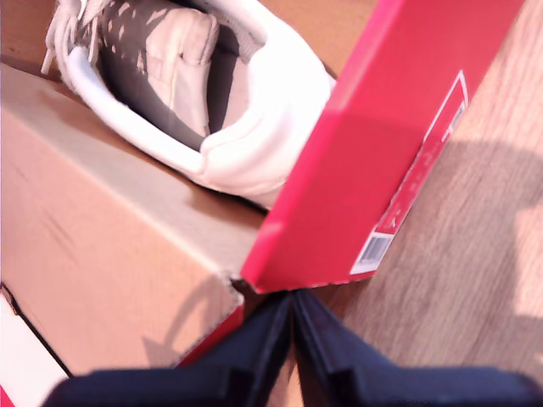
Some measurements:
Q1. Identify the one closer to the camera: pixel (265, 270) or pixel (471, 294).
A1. pixel (265, 270)

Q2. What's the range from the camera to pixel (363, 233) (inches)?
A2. 5.6 inches

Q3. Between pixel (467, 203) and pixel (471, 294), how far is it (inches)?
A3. 1.6 inches

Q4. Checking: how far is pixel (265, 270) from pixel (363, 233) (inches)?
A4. 2.3 inches

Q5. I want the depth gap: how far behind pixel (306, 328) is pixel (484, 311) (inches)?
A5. 2.9 inches

